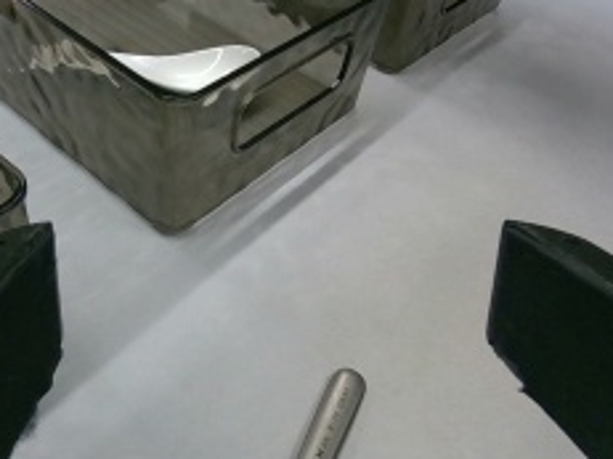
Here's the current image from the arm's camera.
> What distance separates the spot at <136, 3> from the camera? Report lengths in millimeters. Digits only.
370
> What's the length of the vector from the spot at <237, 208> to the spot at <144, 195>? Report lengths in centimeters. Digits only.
4.7
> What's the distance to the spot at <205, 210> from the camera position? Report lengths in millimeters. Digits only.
259
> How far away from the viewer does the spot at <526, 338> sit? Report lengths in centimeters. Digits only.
9.5
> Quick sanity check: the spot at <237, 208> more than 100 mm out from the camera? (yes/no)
Yes.
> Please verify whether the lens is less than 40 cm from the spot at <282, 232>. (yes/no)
Yes.
